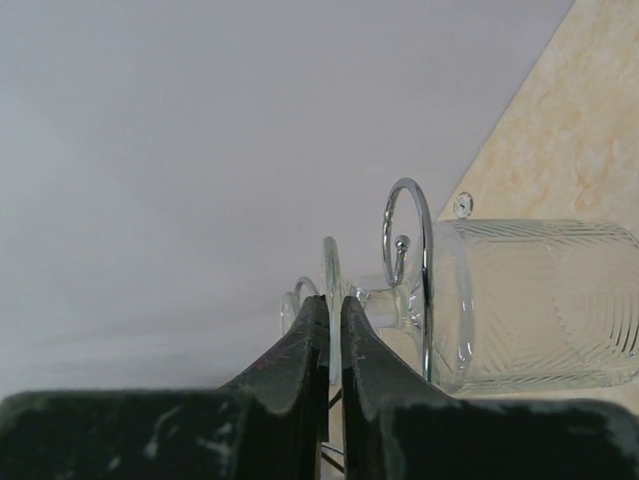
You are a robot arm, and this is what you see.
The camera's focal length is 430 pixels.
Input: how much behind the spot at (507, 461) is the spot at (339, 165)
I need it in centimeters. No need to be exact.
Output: 55 cm.
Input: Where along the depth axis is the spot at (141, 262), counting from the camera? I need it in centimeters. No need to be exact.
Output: 64 cm.
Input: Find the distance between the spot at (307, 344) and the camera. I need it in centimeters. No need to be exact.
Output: 10 cm.
